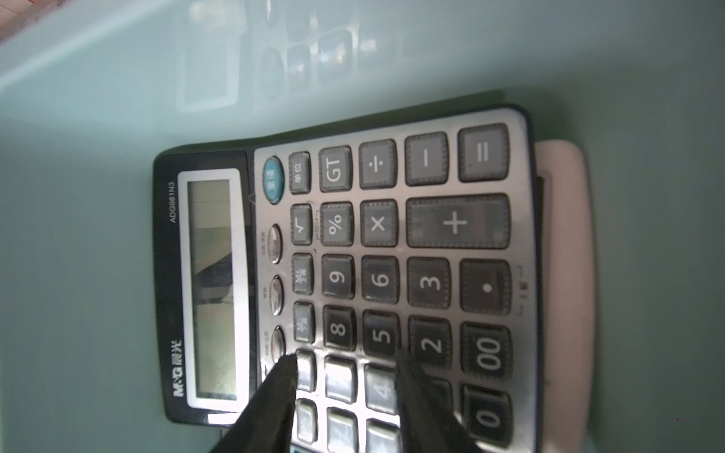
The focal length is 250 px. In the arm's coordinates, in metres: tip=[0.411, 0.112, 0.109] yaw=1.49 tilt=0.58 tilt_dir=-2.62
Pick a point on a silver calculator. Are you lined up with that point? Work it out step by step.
Silver calculator: at (391, 234)
Spot straight below the gripper: (358, 353)
Offset right in the image ≈ 0.014 m
Offset up in the image ≈ 0.047 m
Image right, in the arm's axes = (cos(yaw), sin(yaw)) = (cos(1.49), sin(1.49)) = (0.081, 0.997)
Image up, in the arm's axes = (-sin(yaw), cos(yaw)) = (-0.997, 0.081)
Move = offset right * image right + offset up * image up = 0.014 * (0.081, 0.997) + 0.047 * (-0.997, 0.081) = (-0.046, 0.018) m
Target = tip + move = (0.411, 0.112) + (-0.046, 0.018) = (0.365, 0.130) m
Distance to move = sqrt((-0.046)^2 + 0.018^2) = 0.049 m
Lined up (within 0.02 m)? 0.049 >= 0.02, so no
